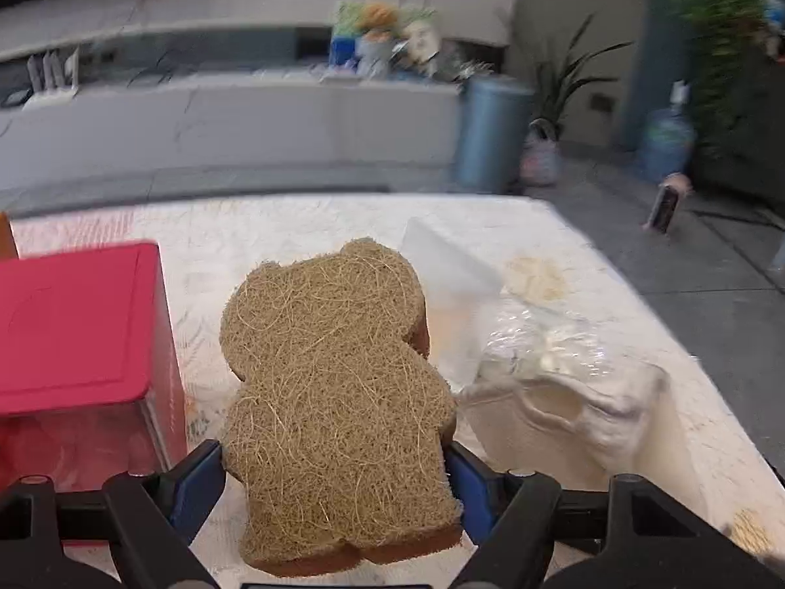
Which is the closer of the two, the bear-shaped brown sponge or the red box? The bear-shaped brown sponge.
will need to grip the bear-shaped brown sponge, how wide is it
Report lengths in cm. 6.1 cm.
